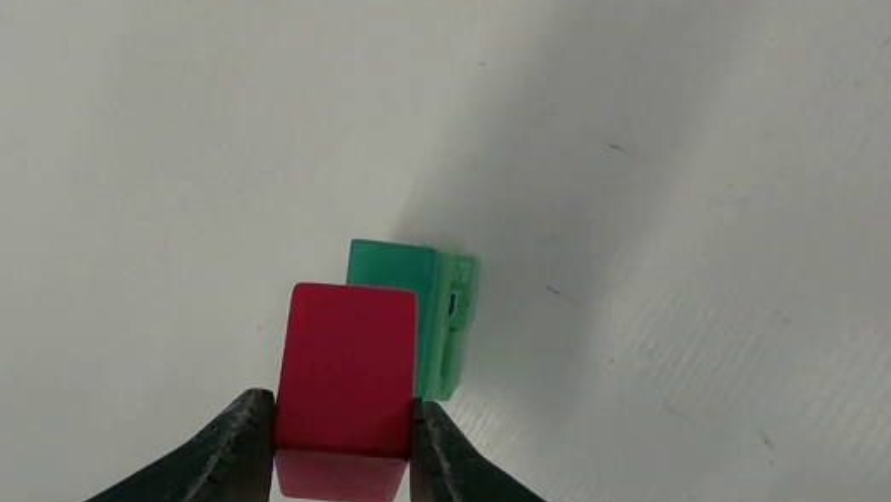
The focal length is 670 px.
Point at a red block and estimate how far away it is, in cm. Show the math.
Position in the image: (347, 364)
Opposite edges: (283, 365), (414, 375)
Span in the image = √((414 − 283)² + (375 − 365)²) = 131 px
Physical span ≈ 2.9 cm
Depth = focal length × physical span ÷ span in the image = 670 × 2.9 ÷ 131 = 14.8 cm
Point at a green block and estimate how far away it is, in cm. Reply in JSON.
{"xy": [442, 279], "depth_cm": 24.2}
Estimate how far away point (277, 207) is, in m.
0.314
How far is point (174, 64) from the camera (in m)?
0.319
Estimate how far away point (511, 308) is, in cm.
29.3
